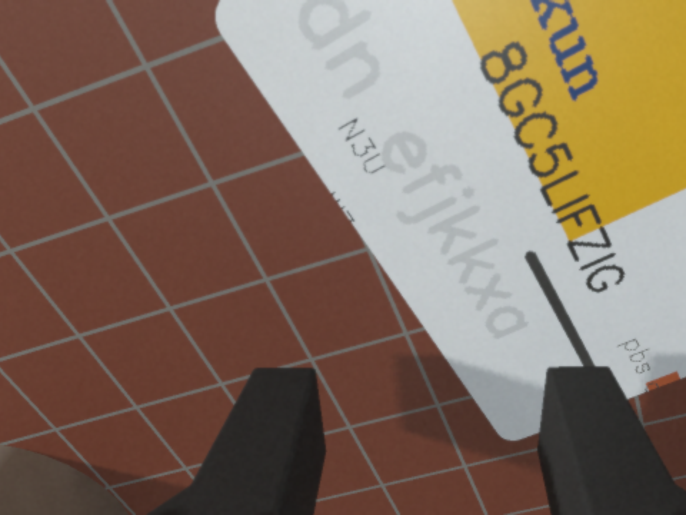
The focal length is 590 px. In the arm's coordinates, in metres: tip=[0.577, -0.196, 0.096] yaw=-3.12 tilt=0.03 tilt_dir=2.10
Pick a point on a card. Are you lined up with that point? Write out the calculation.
Card: at (536, 179)
Where the gripper would land: (429, 356)
Error right in the image ≈ 0.016 m
Error up in the image ≈ 0.033 m
Image right, in the arm's axes = (cos(yaw), sin(yaw)) = (cos(-3.12), sin(-3.12)) = (-1.000, -0.022)
Image up, in the arm's axes = (-sin(yaw), cos(yaw)) = (0.022, -1.000)
Move = error right × image right + error up × image up = 0.016 × (-1.000, -0.022) + 0.033 × (0.022, -1.000) = (-0.015, -0.033) m
Target = tip + move = (0.577, -0.196) + (-0.015, -0.033) = (0.562, -0.229) m
Distance to move = √((-0.015)² + (-0.033)²) = 0.036 m
Lined up (within 0.02 m)? 0.036 ≥ 0.02, so no
